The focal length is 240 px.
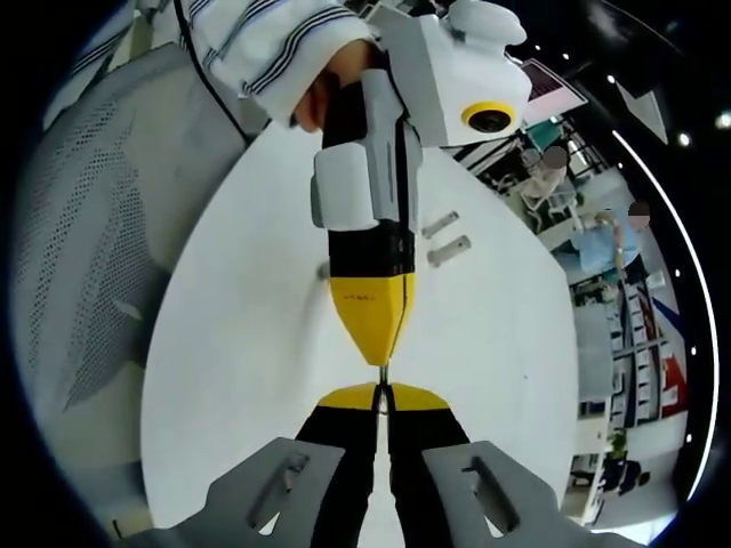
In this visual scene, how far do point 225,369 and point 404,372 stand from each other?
18.8 centimetres

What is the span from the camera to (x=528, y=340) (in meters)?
0.449

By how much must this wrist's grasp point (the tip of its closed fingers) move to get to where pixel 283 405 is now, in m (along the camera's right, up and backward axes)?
(-0.086, -0.051, -0.055)

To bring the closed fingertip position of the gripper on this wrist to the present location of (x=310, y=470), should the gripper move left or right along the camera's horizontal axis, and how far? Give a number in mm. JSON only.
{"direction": "left", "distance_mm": 21}

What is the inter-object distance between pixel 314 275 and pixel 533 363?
502 mm

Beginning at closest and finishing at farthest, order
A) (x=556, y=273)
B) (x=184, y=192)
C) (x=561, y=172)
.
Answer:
(x=184, y=192) < (x=556, y=273) < (x=561, y=172)

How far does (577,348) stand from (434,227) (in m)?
0.927

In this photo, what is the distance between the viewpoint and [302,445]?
54mm

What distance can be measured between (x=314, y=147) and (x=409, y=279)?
271mm

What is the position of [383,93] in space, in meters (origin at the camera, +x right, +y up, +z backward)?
(0.002, 0.072, -0.074)

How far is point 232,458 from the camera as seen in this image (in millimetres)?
135

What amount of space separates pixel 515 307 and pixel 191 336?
541 mm

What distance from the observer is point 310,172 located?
280 mm

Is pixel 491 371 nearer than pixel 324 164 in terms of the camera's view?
No

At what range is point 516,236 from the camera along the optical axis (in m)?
0.588

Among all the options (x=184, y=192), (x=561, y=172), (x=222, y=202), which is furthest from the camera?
(x=561, y=172)

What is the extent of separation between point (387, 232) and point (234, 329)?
0.556 feet

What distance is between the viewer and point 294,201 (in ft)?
0.834

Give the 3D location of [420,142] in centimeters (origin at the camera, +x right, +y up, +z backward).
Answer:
(2.6, 8.2, -12.8)

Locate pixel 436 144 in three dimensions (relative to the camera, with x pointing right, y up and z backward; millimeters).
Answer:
(36, 81, -127)

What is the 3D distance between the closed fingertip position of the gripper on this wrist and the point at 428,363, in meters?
0.173

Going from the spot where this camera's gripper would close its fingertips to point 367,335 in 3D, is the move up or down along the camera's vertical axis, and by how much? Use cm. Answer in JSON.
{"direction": "up", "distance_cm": 3.8}

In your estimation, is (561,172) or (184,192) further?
(561,172)

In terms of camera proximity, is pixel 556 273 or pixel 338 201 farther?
pixel 556 273

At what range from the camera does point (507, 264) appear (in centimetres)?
49.2

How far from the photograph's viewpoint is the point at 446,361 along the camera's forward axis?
298mm

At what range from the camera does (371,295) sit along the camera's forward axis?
9.3 centimetres
